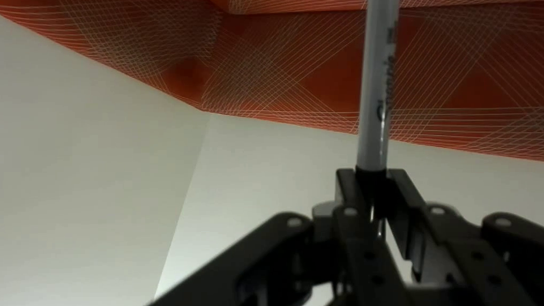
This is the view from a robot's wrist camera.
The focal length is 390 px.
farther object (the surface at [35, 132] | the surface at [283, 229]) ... the surface at [35, 132]
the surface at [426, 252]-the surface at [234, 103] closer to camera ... the surface at [426, 252]
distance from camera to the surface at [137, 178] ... 148 cm
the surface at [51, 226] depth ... 128 cm
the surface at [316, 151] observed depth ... 137 cm
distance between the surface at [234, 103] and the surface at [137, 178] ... 45 cm
